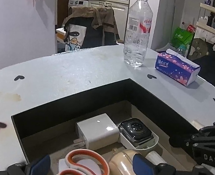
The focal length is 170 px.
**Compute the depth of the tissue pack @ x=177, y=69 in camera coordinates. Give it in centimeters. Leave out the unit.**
43.9

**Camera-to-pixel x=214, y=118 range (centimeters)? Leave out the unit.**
33.3

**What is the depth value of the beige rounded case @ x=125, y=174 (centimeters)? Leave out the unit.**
15.6

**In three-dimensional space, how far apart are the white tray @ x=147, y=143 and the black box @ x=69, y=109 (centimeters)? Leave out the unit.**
12.1

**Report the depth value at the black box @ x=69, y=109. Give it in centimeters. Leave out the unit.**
22.8

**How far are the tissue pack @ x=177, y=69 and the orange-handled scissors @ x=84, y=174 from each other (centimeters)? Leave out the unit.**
38.8

